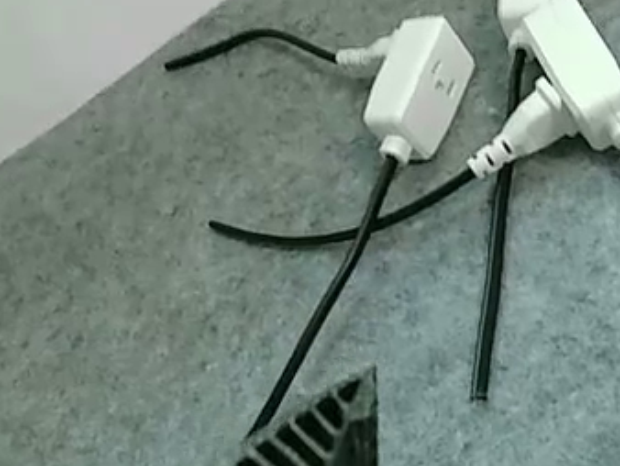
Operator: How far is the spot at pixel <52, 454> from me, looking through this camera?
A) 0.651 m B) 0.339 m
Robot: B) 0.339 m
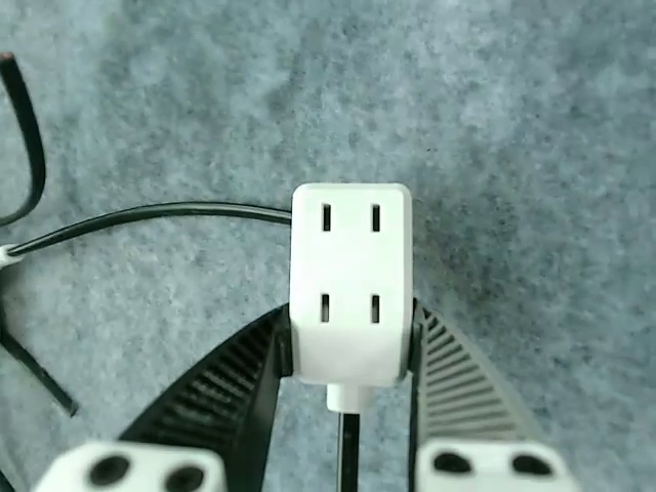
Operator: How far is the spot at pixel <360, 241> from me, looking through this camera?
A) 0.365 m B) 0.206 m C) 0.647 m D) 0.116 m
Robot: D) 0.116 m
